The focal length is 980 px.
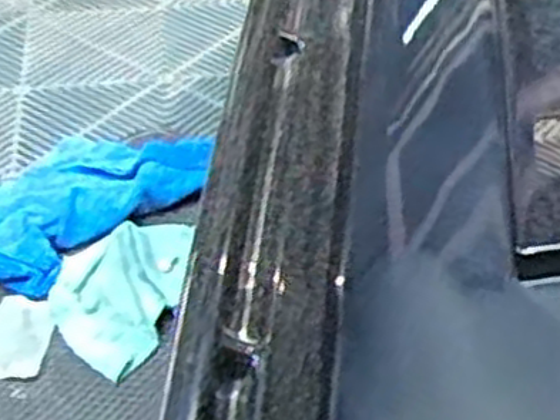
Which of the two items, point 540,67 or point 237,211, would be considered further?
point 540,67

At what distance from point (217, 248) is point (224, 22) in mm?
1039

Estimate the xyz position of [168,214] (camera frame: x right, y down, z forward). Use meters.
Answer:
(-0.129, 0.006, 1.158)

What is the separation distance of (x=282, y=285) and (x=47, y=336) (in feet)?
2.060

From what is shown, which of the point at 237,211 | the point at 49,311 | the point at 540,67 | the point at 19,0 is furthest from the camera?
the point at 19,0

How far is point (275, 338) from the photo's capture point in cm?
45.1

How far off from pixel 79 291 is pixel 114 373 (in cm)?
10.9

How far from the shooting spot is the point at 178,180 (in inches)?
46.69

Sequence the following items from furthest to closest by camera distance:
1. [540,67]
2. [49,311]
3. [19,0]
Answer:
1. [19,0]
2. [49,311]
3. [540,67]

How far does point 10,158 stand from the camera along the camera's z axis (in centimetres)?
124.8

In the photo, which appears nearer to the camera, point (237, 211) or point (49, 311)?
point (237, 211)

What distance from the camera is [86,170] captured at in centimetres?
120.9

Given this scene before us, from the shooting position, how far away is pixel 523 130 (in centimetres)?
54.5

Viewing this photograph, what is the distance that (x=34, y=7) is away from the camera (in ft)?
4.965

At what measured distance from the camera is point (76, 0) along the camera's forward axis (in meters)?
1.534

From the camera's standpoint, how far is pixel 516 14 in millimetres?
620

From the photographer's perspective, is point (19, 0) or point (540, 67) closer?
point (540, 67)

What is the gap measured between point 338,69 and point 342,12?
6.1 centimetres

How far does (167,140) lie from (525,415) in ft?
2.600

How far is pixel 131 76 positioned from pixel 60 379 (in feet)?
1.693

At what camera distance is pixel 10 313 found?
106.4 centimetres

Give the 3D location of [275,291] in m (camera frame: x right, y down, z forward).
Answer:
(-0.002, 0.039, 0.471)

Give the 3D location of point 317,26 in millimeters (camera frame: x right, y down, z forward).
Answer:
(24, -115, 628)
